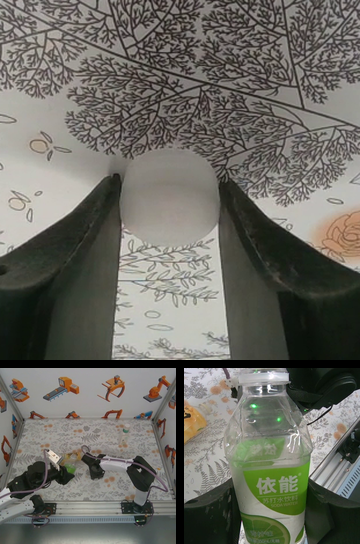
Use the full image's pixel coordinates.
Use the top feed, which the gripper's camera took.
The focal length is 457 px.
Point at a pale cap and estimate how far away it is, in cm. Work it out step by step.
Position in the image: (168, 190)
Edges: (170, 148), (170, 246)
Apparent span = 246 - 148 = 98 px
Physical span: about 3.0 cm
Depth = focal length * physical span / apparent span = 457 * 3.0 / 98 = 14.0 cm
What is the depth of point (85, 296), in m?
0.084
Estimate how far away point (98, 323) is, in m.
0.099
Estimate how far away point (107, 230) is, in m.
0.109
